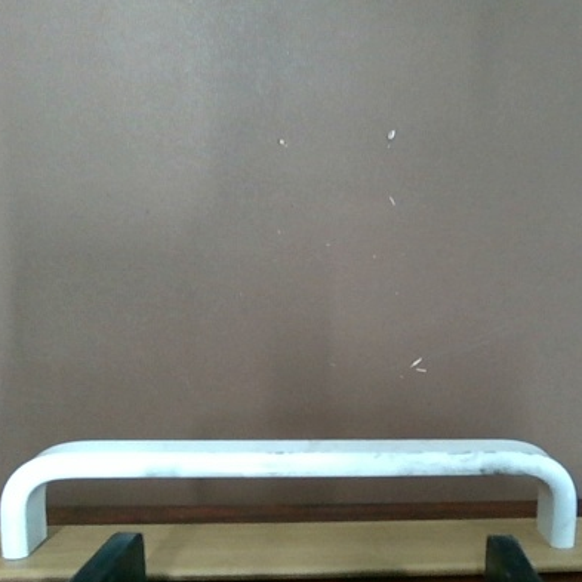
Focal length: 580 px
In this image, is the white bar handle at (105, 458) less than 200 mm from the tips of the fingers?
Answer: Yes
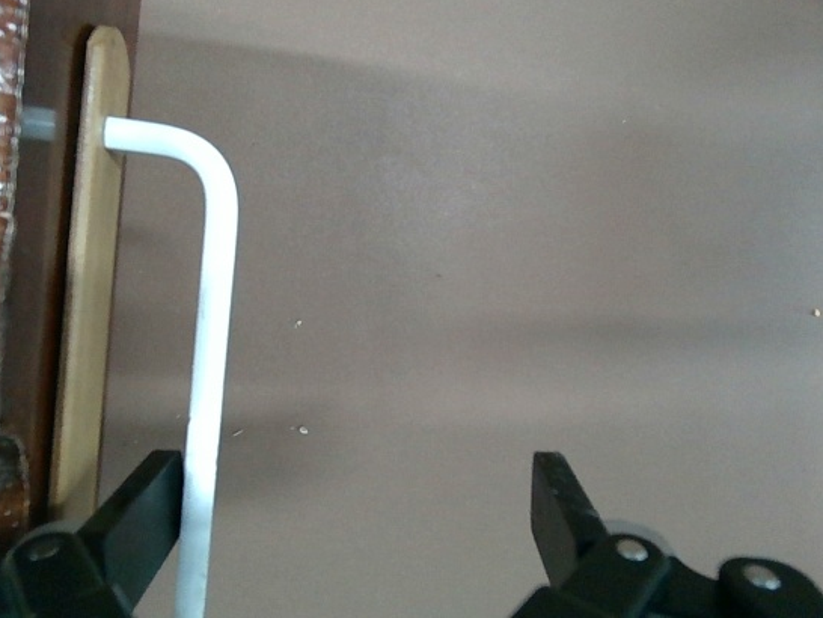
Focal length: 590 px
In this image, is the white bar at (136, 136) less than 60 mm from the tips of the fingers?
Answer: No
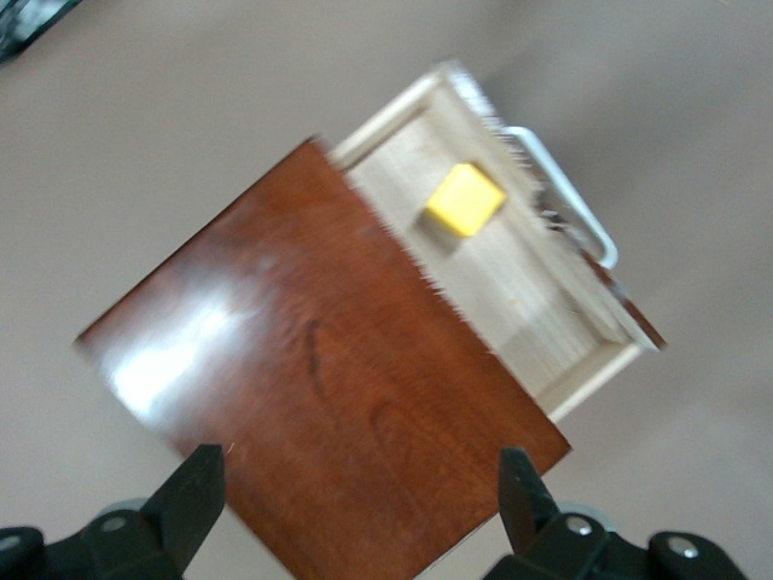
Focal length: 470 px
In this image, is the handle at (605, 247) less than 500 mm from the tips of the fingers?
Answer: Yes
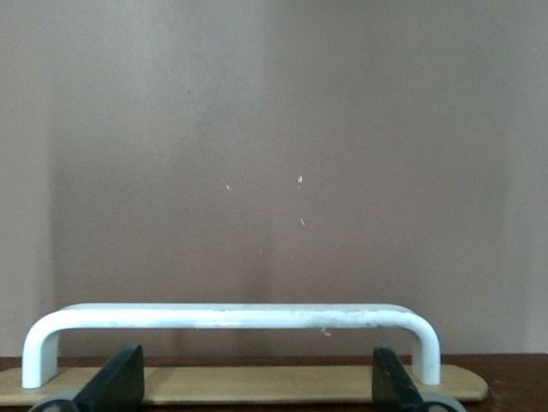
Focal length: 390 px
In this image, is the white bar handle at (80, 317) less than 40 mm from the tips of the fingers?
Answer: No
